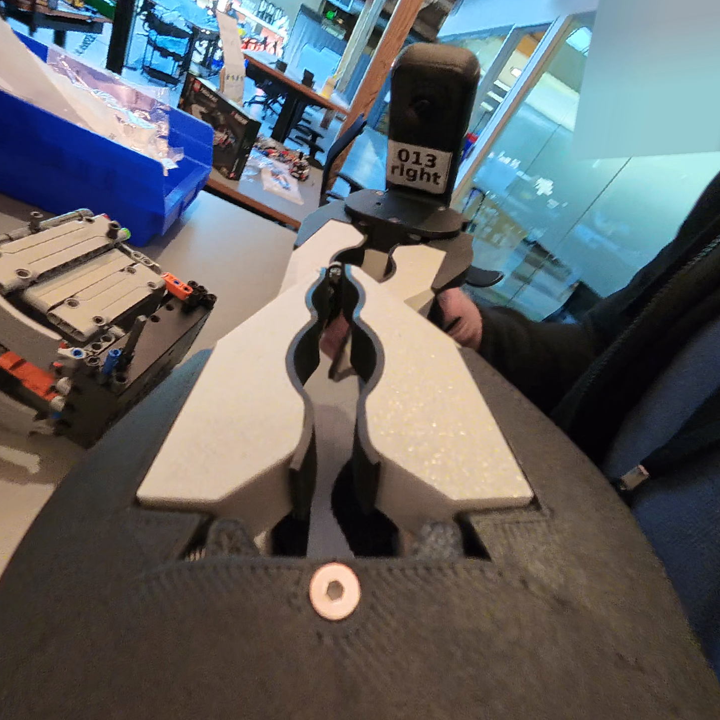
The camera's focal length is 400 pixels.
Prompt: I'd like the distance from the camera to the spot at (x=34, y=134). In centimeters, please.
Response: 31.9 centimeters

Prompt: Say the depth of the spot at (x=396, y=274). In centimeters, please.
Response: 19.0 centimeters

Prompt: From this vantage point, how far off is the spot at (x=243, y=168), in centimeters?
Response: 157.7 centimeters

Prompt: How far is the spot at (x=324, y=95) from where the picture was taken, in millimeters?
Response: 2518 millimeters

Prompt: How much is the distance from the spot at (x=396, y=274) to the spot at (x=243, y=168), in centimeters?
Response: 166.4 centimeters

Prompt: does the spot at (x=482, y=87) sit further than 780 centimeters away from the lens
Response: No

